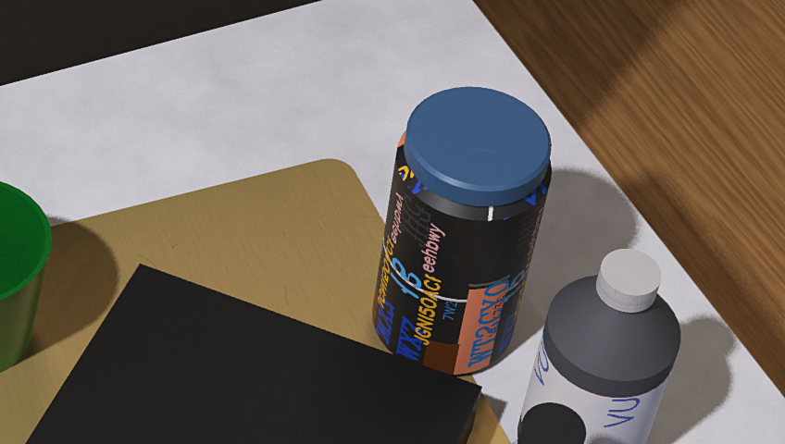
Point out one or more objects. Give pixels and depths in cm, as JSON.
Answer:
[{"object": "bottle", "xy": [608, 350], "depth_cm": 90.6}]

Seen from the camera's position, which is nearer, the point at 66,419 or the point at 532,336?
the point at 66,419

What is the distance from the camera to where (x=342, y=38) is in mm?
1199

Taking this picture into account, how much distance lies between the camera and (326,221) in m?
1.09

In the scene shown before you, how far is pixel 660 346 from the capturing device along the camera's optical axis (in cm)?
91.4

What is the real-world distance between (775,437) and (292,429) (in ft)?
0.90

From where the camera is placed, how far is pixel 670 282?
1.09m

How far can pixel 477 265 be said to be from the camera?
3.108 feet

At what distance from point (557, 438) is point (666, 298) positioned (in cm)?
25.3

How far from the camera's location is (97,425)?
927 millimetres

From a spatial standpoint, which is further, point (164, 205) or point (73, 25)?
point (73, 25)

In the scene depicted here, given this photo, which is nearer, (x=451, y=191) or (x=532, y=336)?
(x=451, y=191)

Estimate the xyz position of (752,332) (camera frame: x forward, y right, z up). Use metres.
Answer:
(1.997, 0.389, -0.120)

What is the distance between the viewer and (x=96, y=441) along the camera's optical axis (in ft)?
3.02

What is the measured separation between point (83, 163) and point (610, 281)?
1.187ft

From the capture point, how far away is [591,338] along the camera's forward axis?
90.9 centimetres

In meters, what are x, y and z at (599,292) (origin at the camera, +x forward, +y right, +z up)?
(0.904, 0.101, -0.035)

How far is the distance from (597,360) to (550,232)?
205mm
